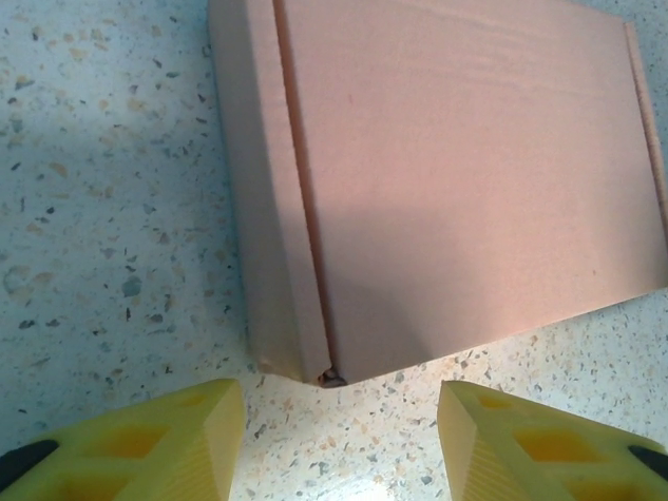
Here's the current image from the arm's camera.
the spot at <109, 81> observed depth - 10.5 centimeters.
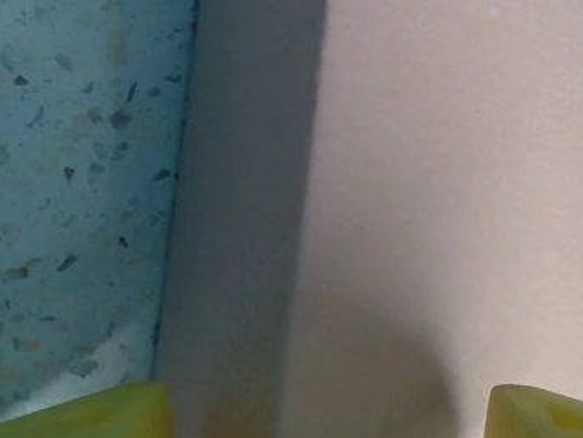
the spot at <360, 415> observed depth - 8.8 centimeters.
